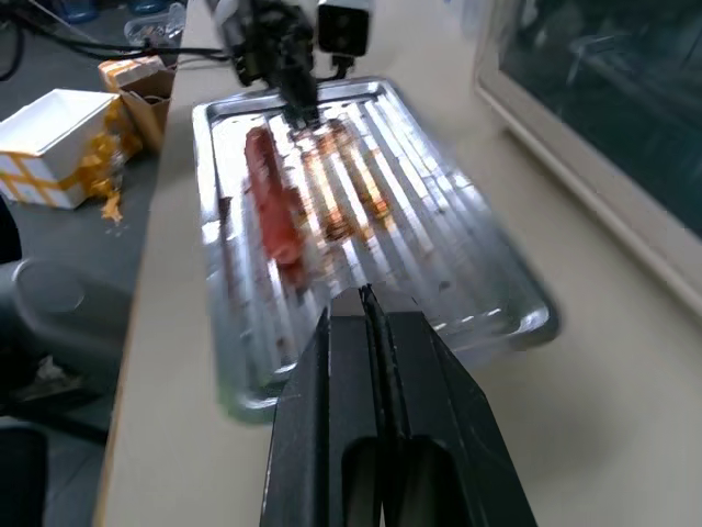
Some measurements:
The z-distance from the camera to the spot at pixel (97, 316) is 41 centimetres.
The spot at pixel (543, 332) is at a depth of 18 centimetres.
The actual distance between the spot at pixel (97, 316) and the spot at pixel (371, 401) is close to 43 centimetres.
